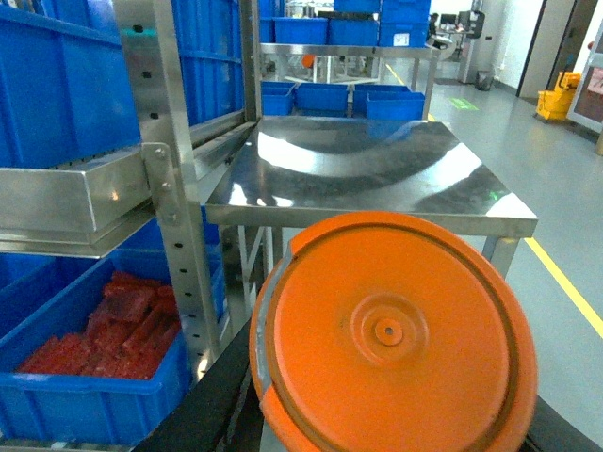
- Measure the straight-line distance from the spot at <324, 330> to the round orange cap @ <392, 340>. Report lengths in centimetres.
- 1.2cm.
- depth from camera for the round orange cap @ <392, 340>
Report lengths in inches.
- 2.6in.
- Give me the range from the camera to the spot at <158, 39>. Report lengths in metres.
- 0.427m.
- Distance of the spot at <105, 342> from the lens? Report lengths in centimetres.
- 84.1cm.
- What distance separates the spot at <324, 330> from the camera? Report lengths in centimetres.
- 6.7cm.
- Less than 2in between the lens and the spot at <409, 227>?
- No.
